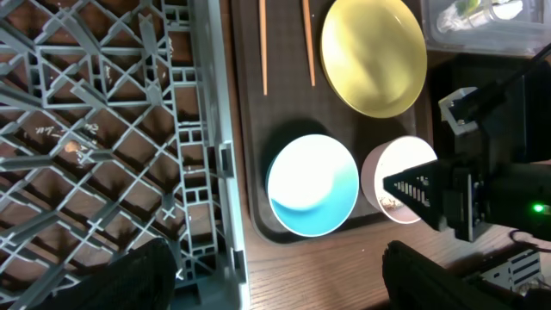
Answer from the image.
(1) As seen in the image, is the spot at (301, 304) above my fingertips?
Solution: No.
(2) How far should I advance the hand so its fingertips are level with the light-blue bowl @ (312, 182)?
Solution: About 0.249 m.
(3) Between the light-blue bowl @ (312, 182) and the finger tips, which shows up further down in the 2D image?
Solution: The finger tips.
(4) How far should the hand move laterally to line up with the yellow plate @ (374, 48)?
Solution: Right: 0.142 m.
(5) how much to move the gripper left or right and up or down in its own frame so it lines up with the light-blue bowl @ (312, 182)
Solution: Right: 0.047 m, down: 0.125 m.
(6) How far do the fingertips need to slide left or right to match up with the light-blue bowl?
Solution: Right: 0.047 m.
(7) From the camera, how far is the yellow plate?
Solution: About 0.410 m.
